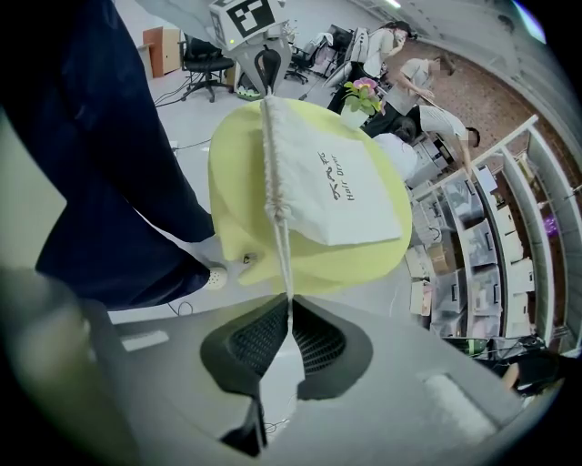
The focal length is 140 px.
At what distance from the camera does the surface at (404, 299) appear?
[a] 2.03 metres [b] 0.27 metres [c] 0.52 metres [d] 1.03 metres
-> d
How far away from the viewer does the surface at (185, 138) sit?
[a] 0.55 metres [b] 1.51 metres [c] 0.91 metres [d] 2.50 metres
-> c
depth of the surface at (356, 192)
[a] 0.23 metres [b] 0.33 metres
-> a
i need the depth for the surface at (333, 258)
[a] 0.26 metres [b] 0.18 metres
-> b
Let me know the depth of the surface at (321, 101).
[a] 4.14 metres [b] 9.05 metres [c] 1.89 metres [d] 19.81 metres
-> c
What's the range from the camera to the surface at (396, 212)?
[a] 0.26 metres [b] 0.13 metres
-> a
